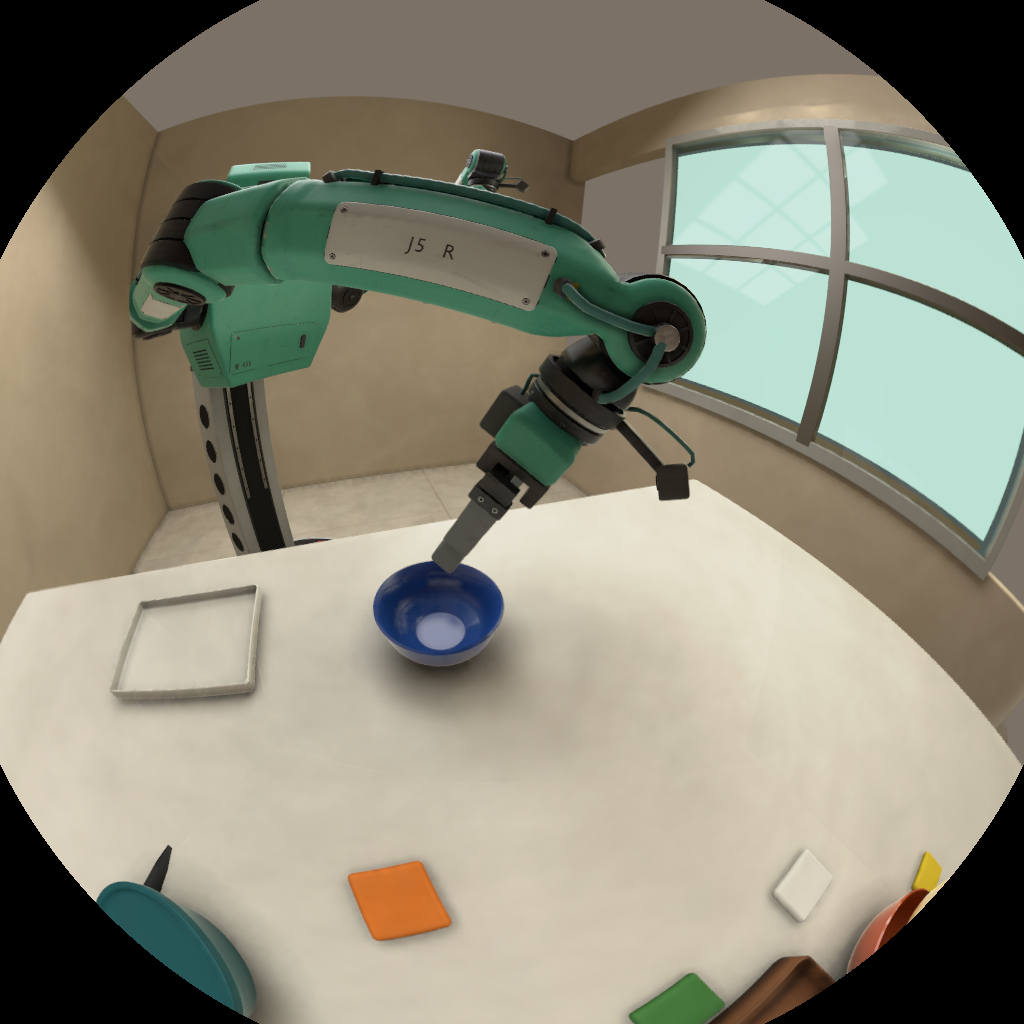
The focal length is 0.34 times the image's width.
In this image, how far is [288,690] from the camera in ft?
0.71

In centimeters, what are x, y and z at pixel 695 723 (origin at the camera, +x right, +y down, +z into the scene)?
(15.6, 18.0, 22.5)

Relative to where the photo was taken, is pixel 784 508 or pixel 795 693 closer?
pixel 795 693

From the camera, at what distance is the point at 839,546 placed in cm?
87.1

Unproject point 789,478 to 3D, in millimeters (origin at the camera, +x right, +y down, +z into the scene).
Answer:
(1099, -133, 1049)

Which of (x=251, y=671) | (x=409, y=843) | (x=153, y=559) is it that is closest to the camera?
(x=409, y=843)

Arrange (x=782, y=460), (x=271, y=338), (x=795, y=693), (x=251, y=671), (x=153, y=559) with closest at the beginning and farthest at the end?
1. (x=251, y=671)
2. (x=795, y=693)
3. (x=271, y=338)
4. (x=782, y=460)
5. (x=153, y=559)

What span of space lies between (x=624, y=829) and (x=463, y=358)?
7.758 ft

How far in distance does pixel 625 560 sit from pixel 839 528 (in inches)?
45.73

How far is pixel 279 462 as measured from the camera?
6.163ft

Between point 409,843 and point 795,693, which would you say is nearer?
point 409,843

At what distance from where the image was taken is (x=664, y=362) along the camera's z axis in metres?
0.17

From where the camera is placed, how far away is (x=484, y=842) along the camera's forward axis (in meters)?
0.14

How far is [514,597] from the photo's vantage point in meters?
0.35

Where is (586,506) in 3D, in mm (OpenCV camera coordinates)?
(119, -9, 539)

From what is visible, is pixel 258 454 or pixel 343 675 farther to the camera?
pixel 258 454

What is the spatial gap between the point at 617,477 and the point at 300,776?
203.3 centimetres

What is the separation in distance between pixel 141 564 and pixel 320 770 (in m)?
2.17

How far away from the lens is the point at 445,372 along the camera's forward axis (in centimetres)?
212.4

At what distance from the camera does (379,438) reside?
7.038ft

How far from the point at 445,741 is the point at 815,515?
1.44m

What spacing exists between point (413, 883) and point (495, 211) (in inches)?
15.14

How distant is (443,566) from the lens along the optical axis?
0.845 ft
